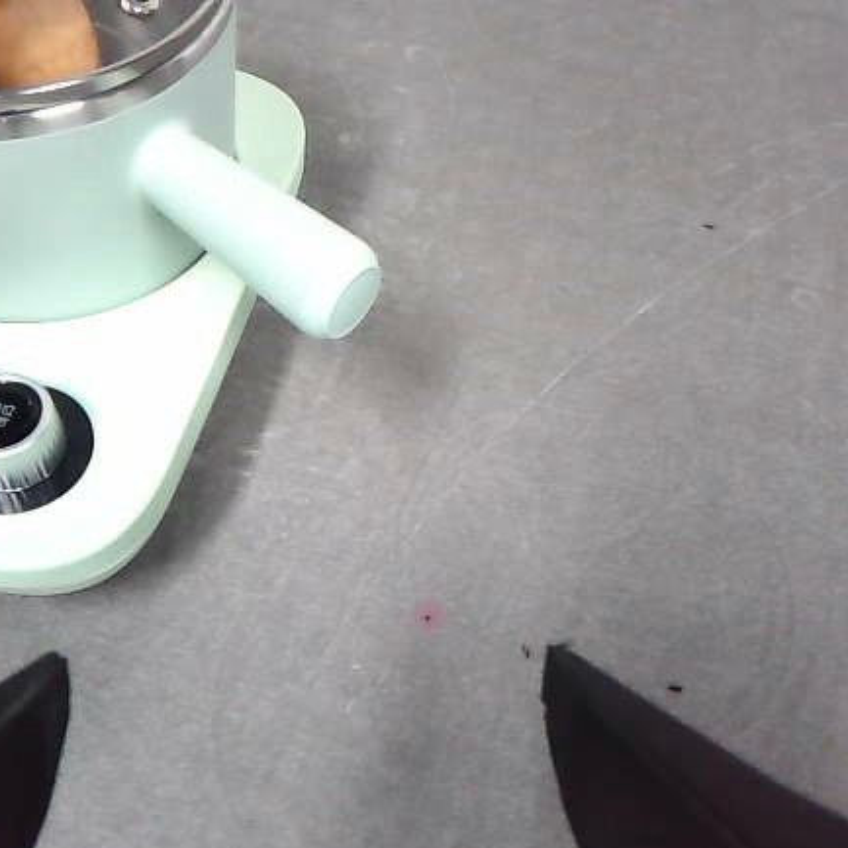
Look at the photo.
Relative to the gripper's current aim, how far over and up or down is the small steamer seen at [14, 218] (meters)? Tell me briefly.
Just 0.092 meters to the left and 0.045 meters up.
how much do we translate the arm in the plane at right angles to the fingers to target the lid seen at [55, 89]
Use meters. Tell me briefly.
Jog 0.070 meters to the left and 0.081 meters up.
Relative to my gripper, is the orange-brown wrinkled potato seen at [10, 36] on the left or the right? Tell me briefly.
Confirmed: left.
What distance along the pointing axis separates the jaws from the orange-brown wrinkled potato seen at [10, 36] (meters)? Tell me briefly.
0.218 meters in the pointing direction.
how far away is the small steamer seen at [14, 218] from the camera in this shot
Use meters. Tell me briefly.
Approximately 0.278 meters.
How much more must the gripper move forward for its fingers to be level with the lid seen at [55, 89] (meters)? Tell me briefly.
Still 0.165 meters.
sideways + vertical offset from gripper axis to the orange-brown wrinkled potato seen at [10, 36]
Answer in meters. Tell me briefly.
Shift 0.097 meters to the left and 0.099 meters up.
